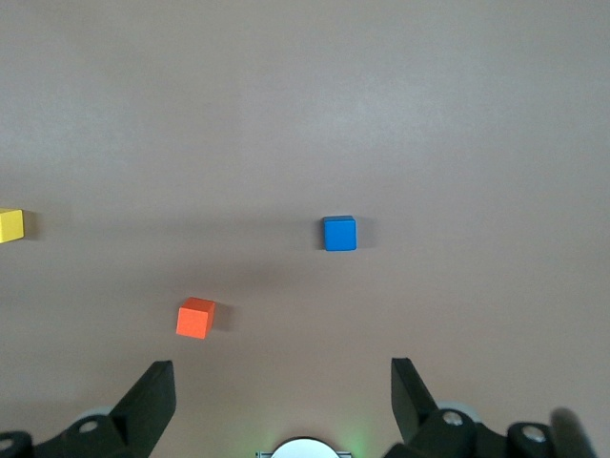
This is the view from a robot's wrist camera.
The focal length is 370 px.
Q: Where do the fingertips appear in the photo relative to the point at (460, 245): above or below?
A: Below
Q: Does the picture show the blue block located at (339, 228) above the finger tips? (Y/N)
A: Y
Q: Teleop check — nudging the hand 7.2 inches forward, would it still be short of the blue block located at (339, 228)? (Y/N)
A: Y
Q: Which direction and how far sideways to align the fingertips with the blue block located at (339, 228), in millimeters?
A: Right 66 millimeters
